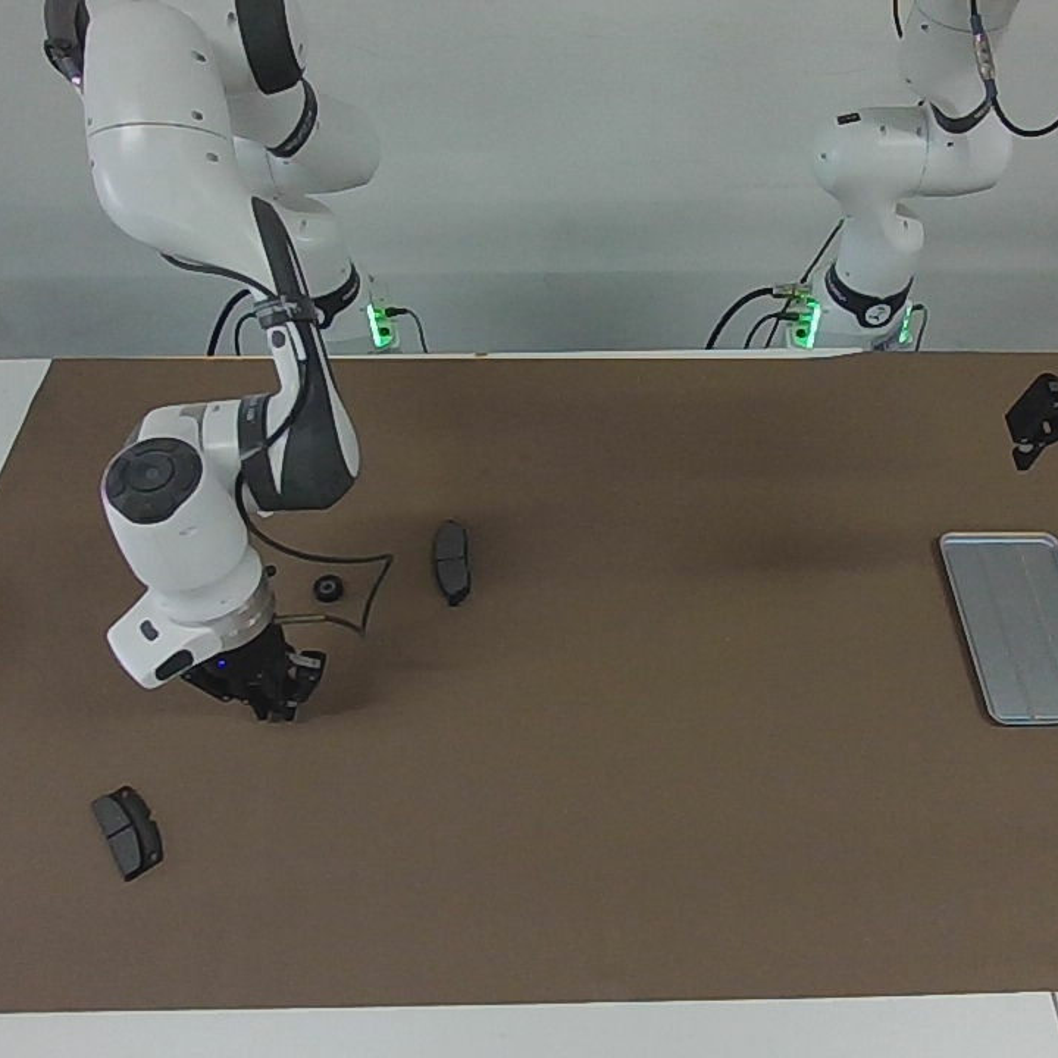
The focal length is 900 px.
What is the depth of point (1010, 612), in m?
1.011
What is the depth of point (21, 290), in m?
1.855
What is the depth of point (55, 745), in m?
0.906
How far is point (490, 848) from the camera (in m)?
0.857
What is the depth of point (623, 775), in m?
0.901
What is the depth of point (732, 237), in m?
1.854
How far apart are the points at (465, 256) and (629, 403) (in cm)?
82.8
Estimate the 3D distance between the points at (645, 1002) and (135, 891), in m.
0.473
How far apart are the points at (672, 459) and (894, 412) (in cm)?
30.5
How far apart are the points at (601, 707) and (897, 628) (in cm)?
34.3
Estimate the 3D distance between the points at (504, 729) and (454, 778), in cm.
6.8
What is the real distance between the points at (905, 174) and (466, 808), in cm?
91.7
